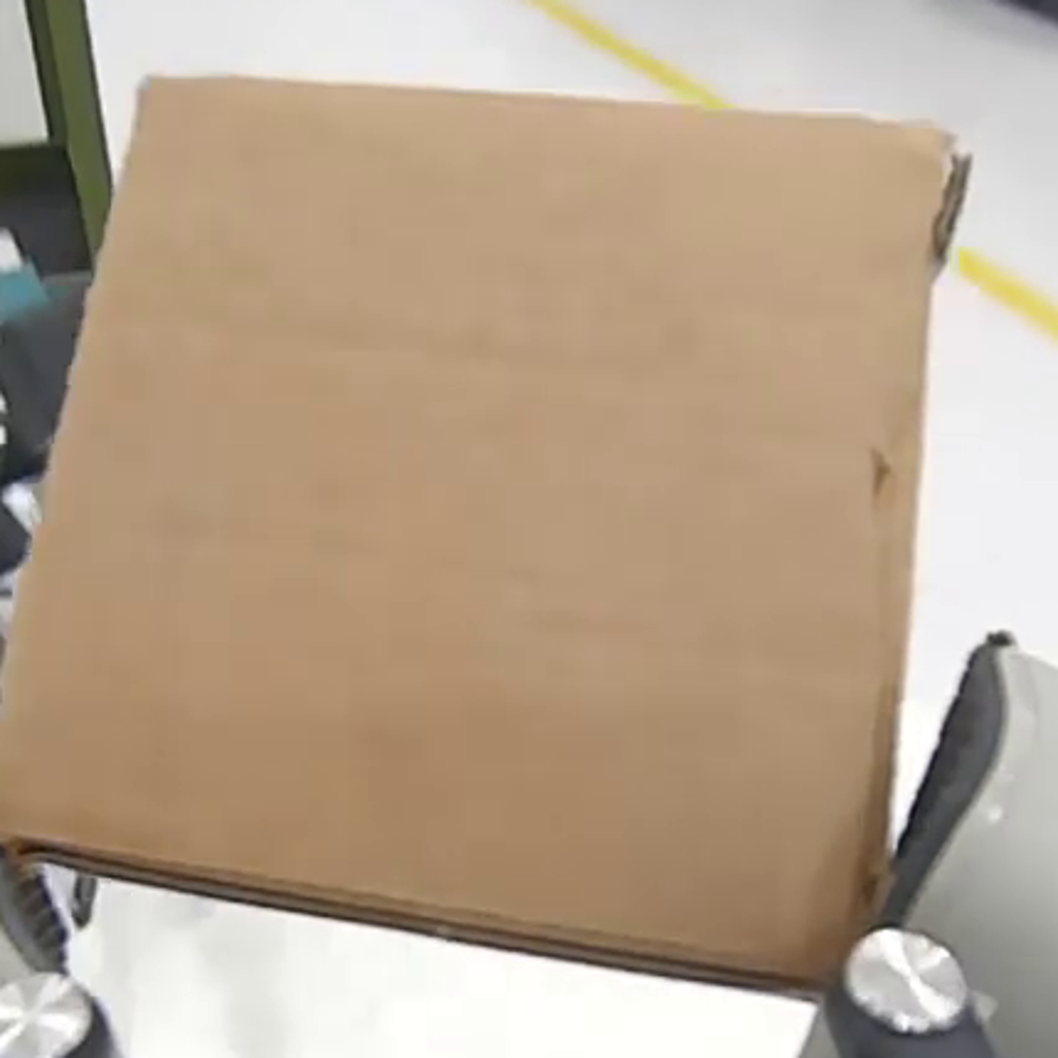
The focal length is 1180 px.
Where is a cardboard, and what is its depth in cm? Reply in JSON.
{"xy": [474, 565], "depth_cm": 10.7}
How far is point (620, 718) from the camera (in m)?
0.104
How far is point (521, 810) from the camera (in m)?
0.103
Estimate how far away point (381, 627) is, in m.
0.107
